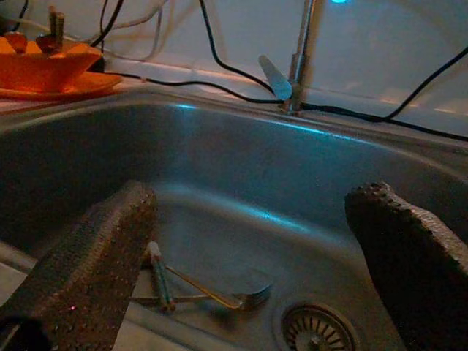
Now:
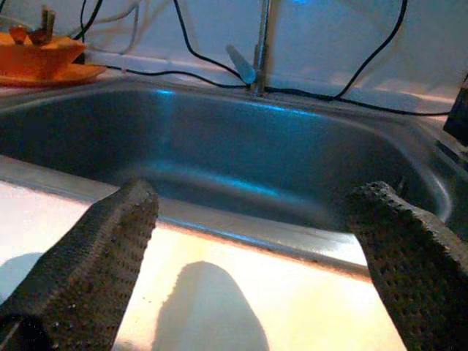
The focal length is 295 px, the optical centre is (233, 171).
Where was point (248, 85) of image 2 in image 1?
[282, 101]
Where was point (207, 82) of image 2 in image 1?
[234, 95]
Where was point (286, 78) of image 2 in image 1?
[327, 94]
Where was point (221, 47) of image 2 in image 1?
[254, 56]
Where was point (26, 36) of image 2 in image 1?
[30, 44]
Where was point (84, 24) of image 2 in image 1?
[103, 28]
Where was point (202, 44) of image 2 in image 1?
[231, 53]
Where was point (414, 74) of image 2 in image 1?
out of view
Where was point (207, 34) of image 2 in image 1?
[237, 40]
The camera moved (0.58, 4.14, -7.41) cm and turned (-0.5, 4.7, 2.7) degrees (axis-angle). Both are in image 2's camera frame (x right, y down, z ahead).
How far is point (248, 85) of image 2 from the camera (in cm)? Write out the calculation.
Same point in image 1: (282, 101)
Lens distortion: small
With the camera's turn undone = (282, 101) rotated by (0.5, -4.7, -2.7) degrees = (254, 97)
Shift in y = 97 − 85 = 12 px
Pixels from centre = 97 − 171 = -74 px
Depth = (focal length × move down − pixels from centre × move ahead) ÷ shift = (295 × 4.14 − (-74) × (-7.41)) ÷ 12 = (1221.3 − 548.34) ÷ 12 = 672.96 ÷ 12 = 56.1 cm
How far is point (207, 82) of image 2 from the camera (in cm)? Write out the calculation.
Same point in image 1: (234, 95)
Lens distortion: small
With the camera's turn undone = (234, 95) rotated by (0.5, -4.7, -2.7) degrees = (206, 93)
Shift in y = 93 − 82 = 11 px
Pixels from centre = 93 − 171 = -78 px
Depth = (focal length × move down − pixels from centre × move ahead) ÷ shift = (295 × 4.14 − (-78) × (-7.41)) ÷ 11 = (1221.3 − 577.98) ÷ 11 = 643.32 ÷ 11 = 58.5 cm
